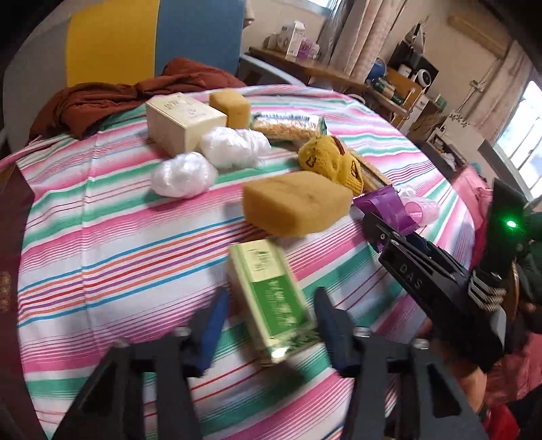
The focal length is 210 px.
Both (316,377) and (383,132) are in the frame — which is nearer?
(316,377)

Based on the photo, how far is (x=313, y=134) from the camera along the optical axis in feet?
0.766

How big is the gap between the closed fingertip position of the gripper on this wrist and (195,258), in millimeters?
57

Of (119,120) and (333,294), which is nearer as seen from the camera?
(333,294)

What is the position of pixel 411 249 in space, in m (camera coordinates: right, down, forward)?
(0.105, 0.009, 0.128)

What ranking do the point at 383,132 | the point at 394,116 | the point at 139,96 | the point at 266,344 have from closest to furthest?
the point at 266,344 < the point at 139,96 < the point at 383,132 < the point at 394,116

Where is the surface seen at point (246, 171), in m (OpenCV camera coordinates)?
(-0.024, -0.069, 0.212)

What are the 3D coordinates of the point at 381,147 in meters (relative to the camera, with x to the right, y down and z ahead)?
(0.237, -0.188, 0.363)

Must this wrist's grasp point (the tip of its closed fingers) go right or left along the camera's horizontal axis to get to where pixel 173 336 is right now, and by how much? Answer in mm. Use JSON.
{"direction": "left", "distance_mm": 39}

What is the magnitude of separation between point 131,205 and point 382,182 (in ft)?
0.919

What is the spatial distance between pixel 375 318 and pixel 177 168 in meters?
0.195

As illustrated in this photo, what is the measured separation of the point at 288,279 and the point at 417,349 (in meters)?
0.083

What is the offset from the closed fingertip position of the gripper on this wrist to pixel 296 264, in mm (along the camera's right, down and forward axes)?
(21, -13, 29)

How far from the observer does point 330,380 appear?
0.111 m

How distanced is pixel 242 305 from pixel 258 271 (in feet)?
0.076

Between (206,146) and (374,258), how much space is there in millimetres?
189

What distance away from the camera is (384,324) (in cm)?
14.4

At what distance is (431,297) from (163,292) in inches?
6.75

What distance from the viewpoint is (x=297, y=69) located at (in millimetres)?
682

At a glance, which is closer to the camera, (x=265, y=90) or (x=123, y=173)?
(x=123, y=173)

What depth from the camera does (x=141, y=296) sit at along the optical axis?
0.115 metres

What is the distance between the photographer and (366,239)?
0.194m

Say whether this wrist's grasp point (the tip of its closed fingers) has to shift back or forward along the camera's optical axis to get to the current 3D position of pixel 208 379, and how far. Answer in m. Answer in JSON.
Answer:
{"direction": "back", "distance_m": 0.034}

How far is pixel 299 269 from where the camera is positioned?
0.517 feet

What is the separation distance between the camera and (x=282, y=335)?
101mm

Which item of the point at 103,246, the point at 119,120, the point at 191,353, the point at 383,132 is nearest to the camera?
the point at 191,353

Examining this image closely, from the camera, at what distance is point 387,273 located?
6.91 inches
